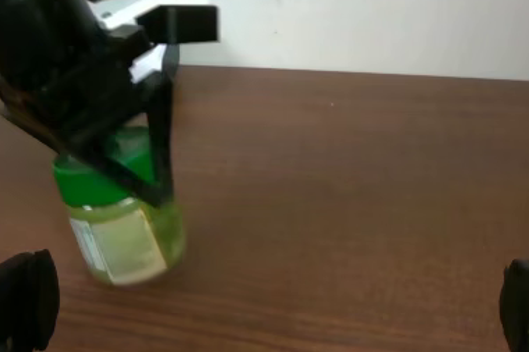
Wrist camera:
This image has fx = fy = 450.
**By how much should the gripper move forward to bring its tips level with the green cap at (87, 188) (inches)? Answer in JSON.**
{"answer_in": 5.2}

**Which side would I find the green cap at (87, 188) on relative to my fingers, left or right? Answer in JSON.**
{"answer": "left"}

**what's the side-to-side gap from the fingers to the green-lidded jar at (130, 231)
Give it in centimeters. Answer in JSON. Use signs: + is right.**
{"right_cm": -7.9}

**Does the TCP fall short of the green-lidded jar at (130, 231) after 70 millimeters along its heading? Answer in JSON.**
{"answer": true}

